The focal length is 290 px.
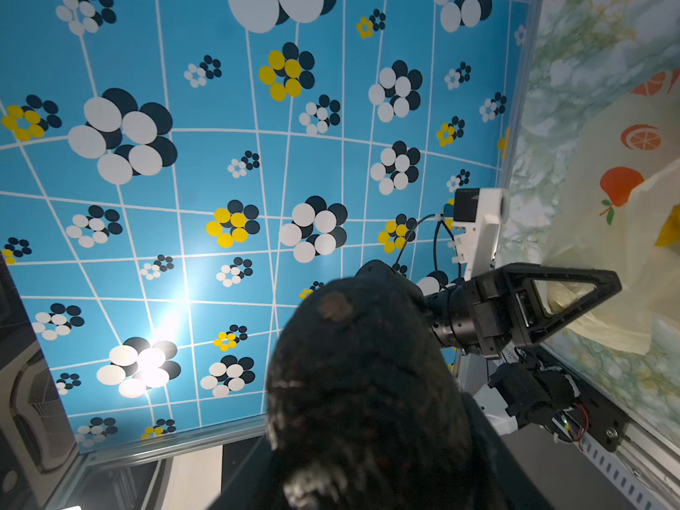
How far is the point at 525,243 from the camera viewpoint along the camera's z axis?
21.92 inches

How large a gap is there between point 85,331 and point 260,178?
433 mm

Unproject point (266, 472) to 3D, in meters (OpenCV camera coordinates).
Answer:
(-0.016, 0.046, 0.068)

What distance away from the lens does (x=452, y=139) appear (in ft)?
2.032

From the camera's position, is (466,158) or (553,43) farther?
(466,158)

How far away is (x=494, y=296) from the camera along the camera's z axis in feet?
0.742

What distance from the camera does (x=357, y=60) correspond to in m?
0.536

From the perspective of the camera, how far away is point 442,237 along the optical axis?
2.287 ft

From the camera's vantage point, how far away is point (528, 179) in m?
0.537

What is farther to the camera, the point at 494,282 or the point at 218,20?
the point at 218,20

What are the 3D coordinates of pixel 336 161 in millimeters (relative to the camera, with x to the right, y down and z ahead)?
(-1, -182, 590)

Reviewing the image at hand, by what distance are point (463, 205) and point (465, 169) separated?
450mm

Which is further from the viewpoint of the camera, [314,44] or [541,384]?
[314,44]

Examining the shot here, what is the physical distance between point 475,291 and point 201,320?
1.944 ft

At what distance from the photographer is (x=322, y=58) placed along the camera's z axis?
0.525 metres

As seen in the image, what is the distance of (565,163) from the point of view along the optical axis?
1.511ft

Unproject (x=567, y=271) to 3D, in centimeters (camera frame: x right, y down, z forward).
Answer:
(18.8, 1.3, 21.5)

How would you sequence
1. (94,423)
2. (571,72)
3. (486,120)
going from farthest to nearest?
(94,423) → (486,120) → (571,72)

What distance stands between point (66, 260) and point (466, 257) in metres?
0.668

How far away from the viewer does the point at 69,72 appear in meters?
0.475

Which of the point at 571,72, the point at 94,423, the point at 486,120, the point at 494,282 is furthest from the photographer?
the point at 94,423

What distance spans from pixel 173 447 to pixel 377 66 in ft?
2.940

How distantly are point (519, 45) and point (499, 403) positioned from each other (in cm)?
69.2
